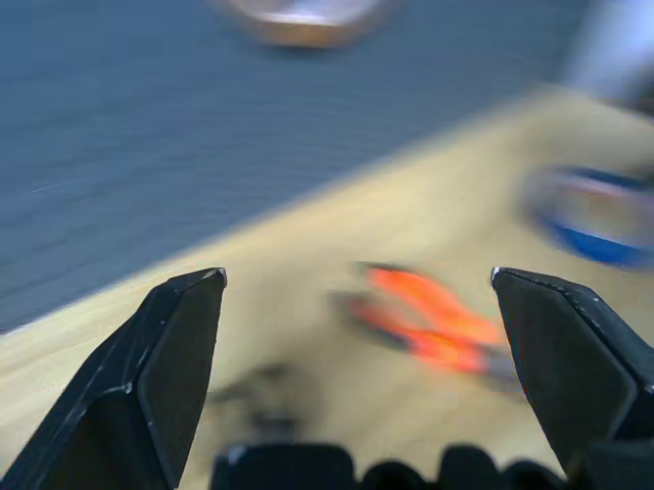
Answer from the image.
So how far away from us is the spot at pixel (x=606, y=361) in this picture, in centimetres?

Approximately 6.6cm

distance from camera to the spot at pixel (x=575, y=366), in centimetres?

Approximately 7.3cm

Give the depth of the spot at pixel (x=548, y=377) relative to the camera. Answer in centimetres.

Approximately 8.2cm

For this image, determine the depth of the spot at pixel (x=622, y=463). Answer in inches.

Approximately 2.1in

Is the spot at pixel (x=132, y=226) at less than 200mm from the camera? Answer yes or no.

No

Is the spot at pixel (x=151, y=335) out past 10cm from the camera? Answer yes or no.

No

